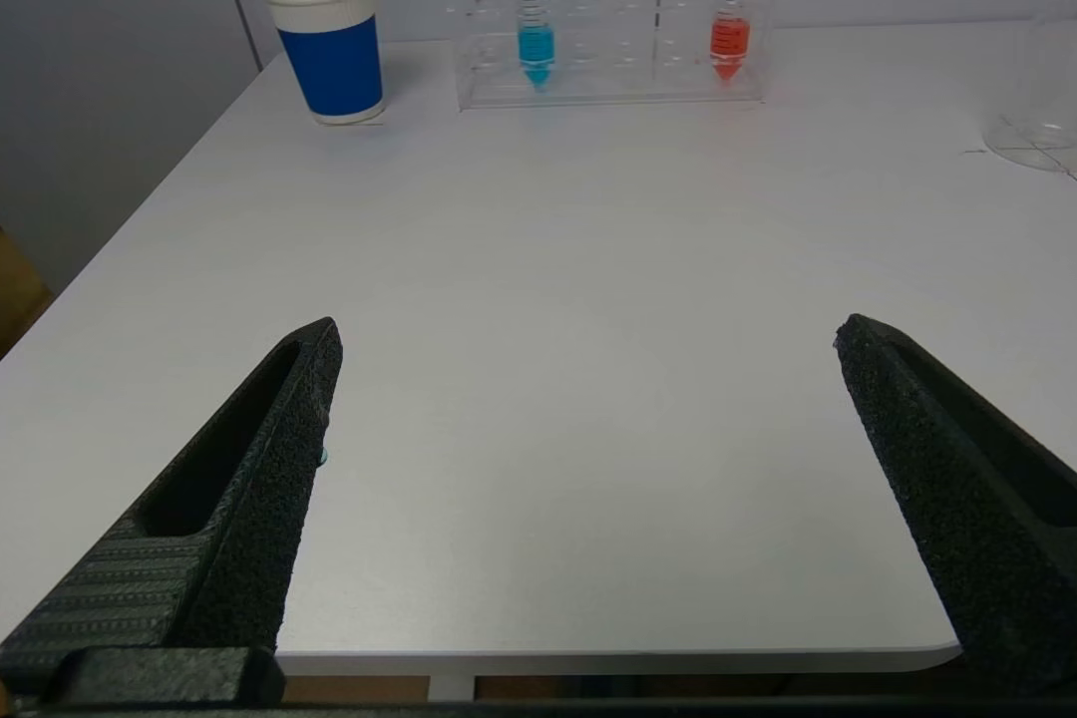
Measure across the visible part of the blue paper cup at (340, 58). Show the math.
Physical span ~ 6.3 cm
Edge pixels: (291, 63), (377, 56)
Span in the image = sqrt((377 - 291)**2 + (63 - 56)**2) = 86 px
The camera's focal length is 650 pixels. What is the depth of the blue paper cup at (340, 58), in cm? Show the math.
Depth = focal length * physical span / span in the image = 650 * 6.3 / 86 = 47.6 cm
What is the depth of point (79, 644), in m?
0.061
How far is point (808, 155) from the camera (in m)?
0.429
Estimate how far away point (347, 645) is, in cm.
21.0
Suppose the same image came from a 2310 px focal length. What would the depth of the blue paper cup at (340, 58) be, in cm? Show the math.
Depth = focal length * physical span / span in the image = 2310 * 6.3 / 86 = 169.2 cm
